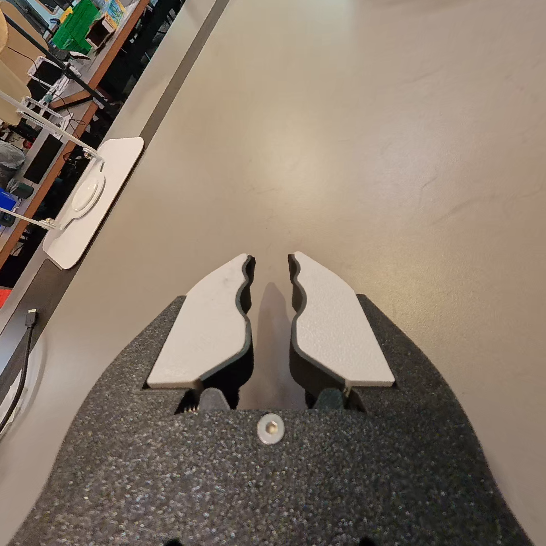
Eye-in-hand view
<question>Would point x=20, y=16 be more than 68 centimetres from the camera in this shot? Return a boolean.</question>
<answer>True</answer>
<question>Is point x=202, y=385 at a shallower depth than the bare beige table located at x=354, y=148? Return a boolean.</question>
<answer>True</answer>
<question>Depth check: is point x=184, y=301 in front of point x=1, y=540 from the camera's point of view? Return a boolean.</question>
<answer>True</answer>
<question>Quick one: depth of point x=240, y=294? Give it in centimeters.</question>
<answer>Looks like 9.5 centimetres.</answer>
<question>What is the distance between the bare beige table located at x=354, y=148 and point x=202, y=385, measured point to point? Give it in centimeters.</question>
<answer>Around 18.6 centimetres.</answer>
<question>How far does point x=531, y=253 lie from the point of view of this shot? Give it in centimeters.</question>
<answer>About 10.9 centimetres from the camera.</answer>
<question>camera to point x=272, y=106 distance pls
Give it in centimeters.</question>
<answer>Roughly 23.6 centimetres from the viewpoint.</answer>
